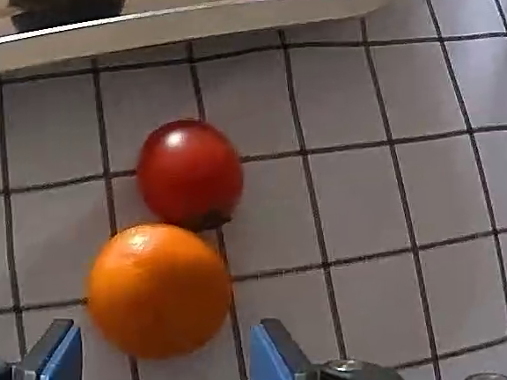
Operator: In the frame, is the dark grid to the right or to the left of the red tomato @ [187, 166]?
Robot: right
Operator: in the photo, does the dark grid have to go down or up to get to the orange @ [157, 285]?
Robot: down
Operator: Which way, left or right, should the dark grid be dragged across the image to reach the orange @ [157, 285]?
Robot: left
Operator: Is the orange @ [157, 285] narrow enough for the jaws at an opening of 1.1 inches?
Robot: nope
